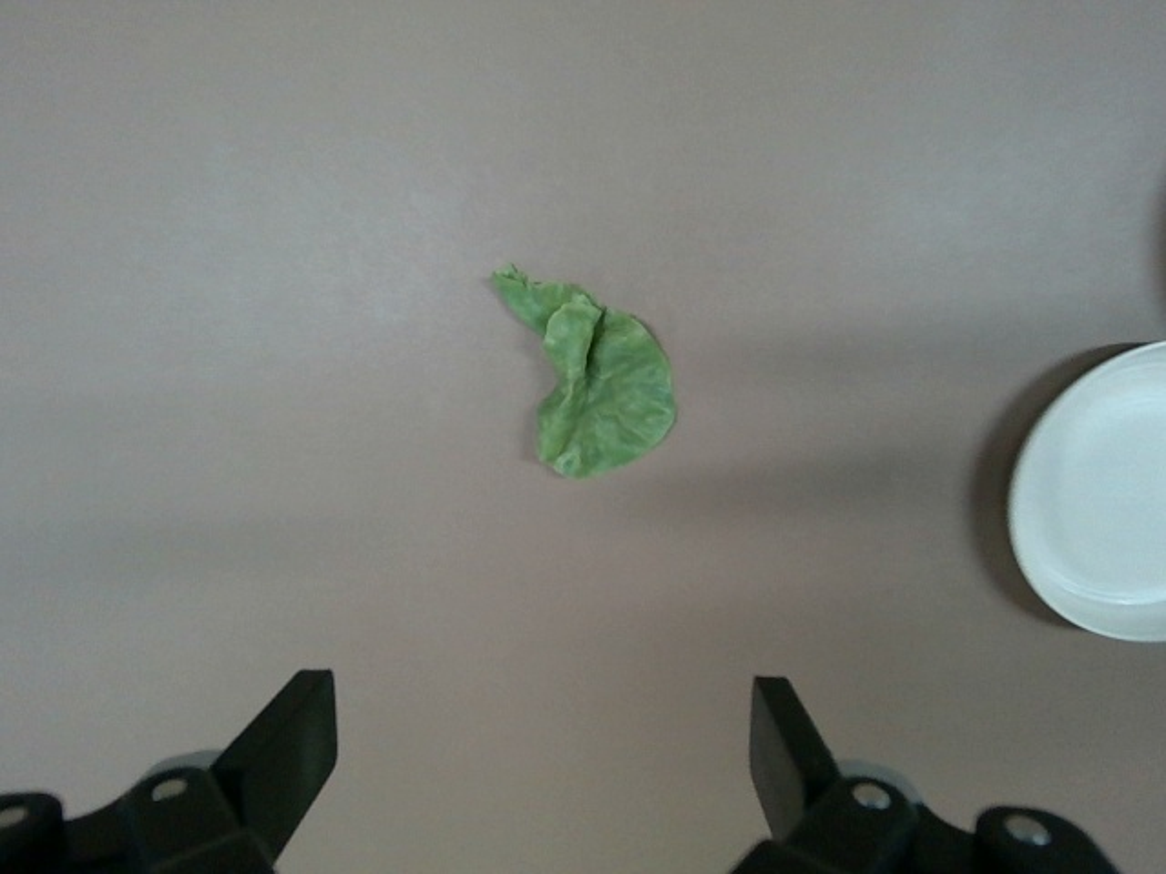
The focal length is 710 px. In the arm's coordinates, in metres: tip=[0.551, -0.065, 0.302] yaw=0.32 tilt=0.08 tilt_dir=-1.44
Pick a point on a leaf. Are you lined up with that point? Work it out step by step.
Leaf: pixel (609, 410)
Spot straight below the gripper: (580, 462)
Gap right in the image ≈ 0.019 m
Gap up in the image ≈ 0.034 m
Image right, in the arm's axes = (cos(yaw), sin(yaw)) = (cos(0.32), sin(0.32)) = (0.949, 0.315)
Image up, in the arm's axes = (-sin(yaw), cos(yaw)) = (-0.315, 0.949)
Move = gap right × image right + gap up × image up = 0.019 × (0.949, 0.315) + 0.034 × (-0.315, 0.949) = (0.007, 0.038) m
New position = tip + move = (0.551, -0.065) + (0.007, 0.038) = (0.558, -0.027) m
Length of the move = √(0.007² + 0.038²) = 0.039 m
Lined up (within 0.02 m)? 0.039 ≥ 0.02, so no
